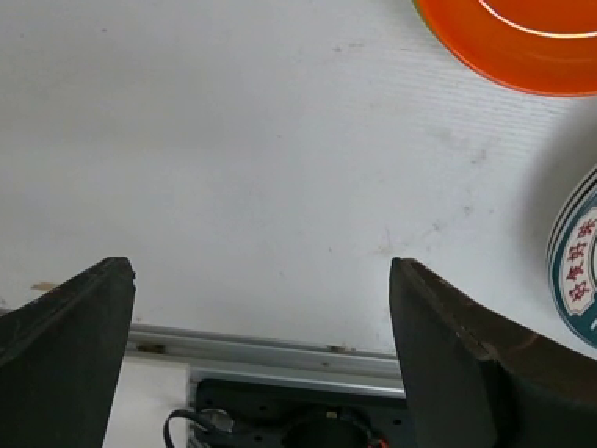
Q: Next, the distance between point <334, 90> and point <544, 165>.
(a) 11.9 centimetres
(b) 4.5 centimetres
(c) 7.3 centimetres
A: (a)
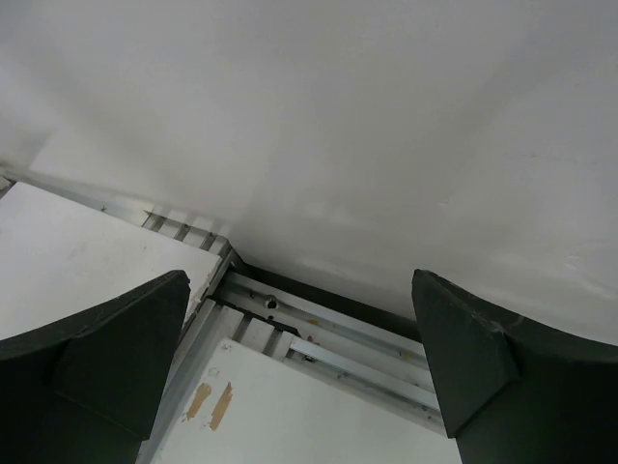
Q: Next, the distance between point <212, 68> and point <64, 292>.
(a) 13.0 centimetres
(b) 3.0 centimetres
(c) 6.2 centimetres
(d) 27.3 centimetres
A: (d)
